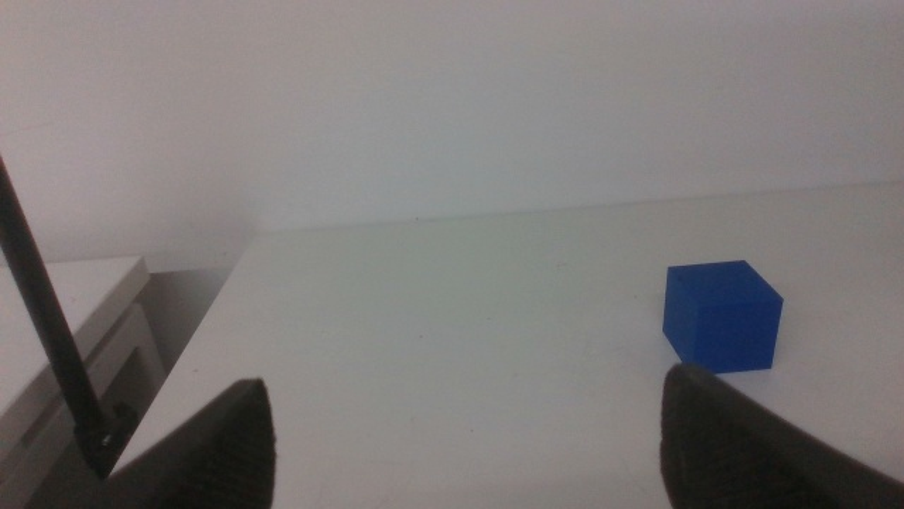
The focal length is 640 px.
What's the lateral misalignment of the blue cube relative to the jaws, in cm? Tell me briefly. Best guess: 15.5 centimetres right.
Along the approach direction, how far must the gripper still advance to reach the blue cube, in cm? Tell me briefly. Something like 23.7 centimetres.
